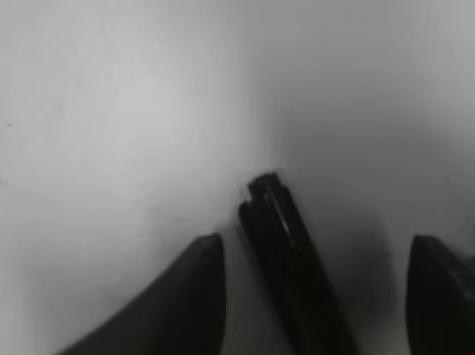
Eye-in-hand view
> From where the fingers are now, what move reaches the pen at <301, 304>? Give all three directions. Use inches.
I'd say 0.1 in to the left, 0.4 in down and 0.3 in forward.
